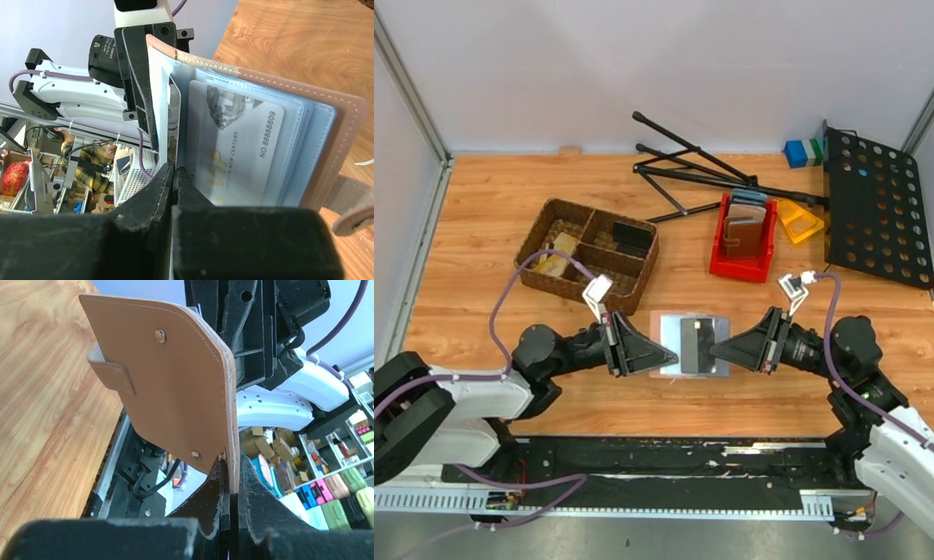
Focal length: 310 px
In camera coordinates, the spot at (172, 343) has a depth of one hundred thirty-eight millimetres.
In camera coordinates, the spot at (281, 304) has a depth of two hundred ninety-seven millimetres.
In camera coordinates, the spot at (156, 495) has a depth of four hundred sixty-two millimetres.
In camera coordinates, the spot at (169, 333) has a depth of one hundred thirty-five millimetres.
